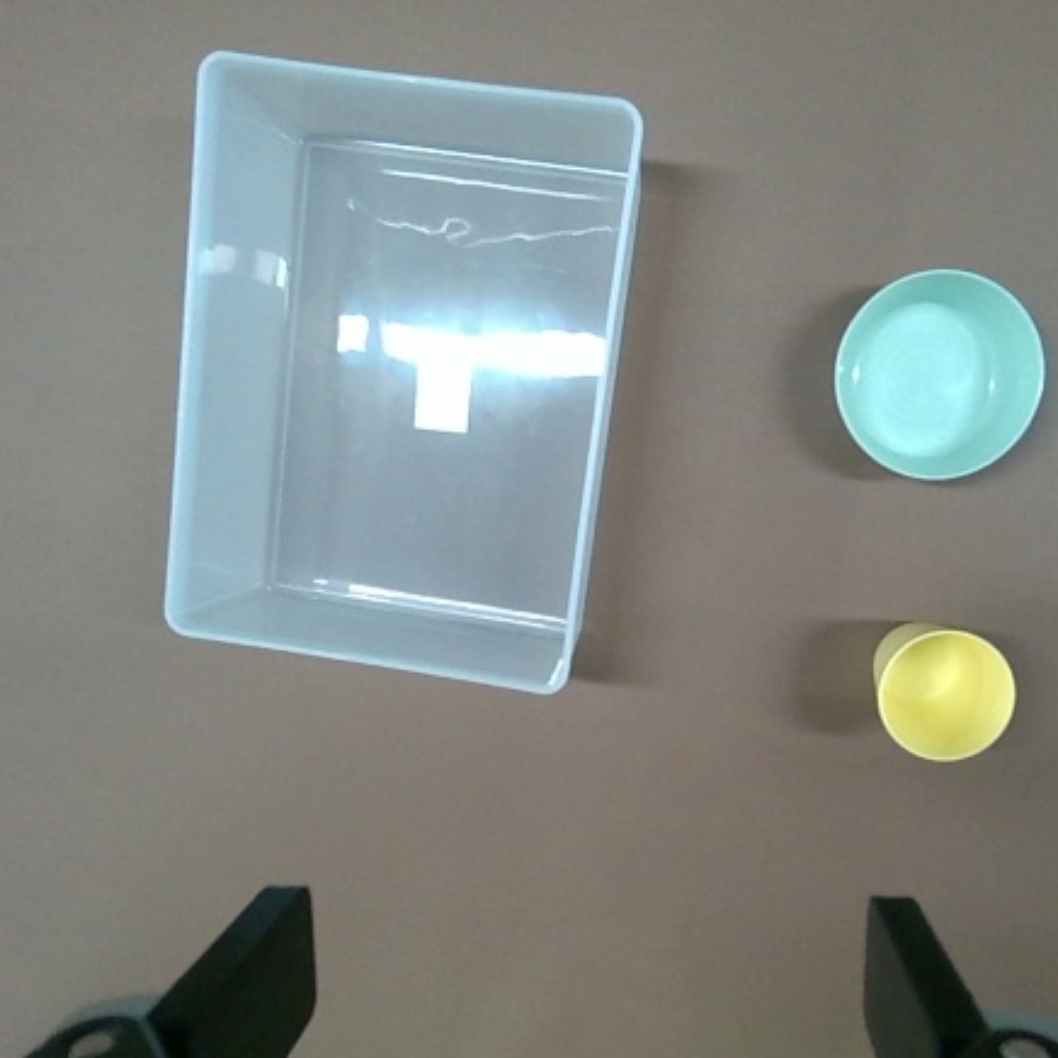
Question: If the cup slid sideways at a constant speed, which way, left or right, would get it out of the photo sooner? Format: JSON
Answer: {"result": "right"}

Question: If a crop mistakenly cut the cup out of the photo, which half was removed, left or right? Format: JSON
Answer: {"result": "right"}

